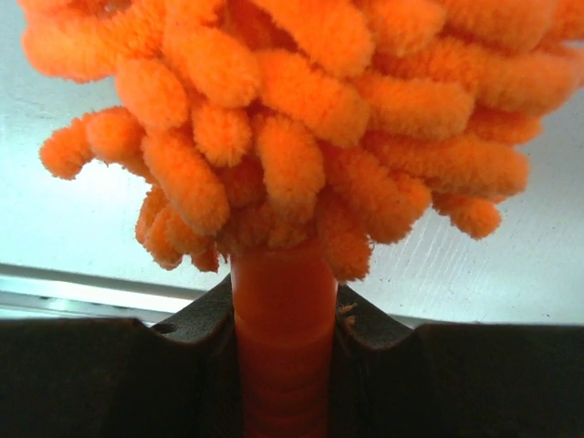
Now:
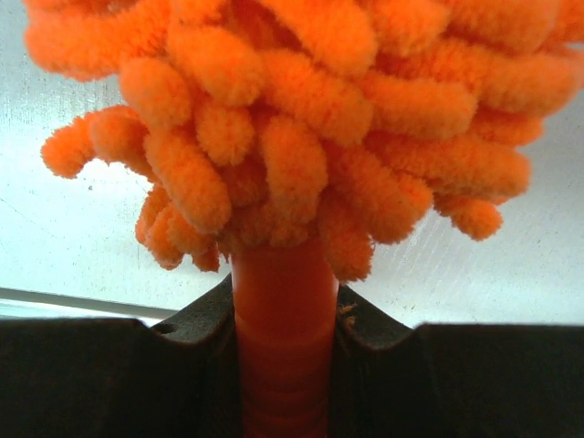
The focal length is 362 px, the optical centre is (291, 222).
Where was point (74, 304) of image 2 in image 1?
[63, 279]
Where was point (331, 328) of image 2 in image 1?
on the gripper
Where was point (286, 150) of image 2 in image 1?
moved
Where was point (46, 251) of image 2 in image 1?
[37, 225]
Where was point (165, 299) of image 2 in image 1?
[150, 273]
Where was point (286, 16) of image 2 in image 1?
moved
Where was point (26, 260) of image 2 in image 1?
[17, 234]
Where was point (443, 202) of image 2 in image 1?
on the gripper
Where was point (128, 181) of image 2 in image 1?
hidden
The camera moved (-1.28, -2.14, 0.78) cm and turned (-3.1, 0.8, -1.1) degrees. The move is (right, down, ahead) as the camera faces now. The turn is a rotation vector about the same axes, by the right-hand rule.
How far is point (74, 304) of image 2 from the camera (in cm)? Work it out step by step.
Same point in image 1: (63, 279)
Lens distortion: small
Corrected for the turn = (63, 279) rotated by (3.1, -0.8, 1.1) degrees = (57, 255)
Disparity in y = 255 − 304 = -49 px
Pixels from centre = 255 − 222 = 33 px
Depth = (focal length × move down − pixels from centre × move ahead) ÷ disparity = (362 × (-2.14) − 33 × 0.78) ÷ (-49) = (-774.68 − 25.74) ÷ (-49) = -800.42 ÷ (-49) = 16.3 cm
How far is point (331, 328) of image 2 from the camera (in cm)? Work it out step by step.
Same point in image 1: it moves with the camera, so can't triangulate
Depth by eye ≈ 8.2 cm
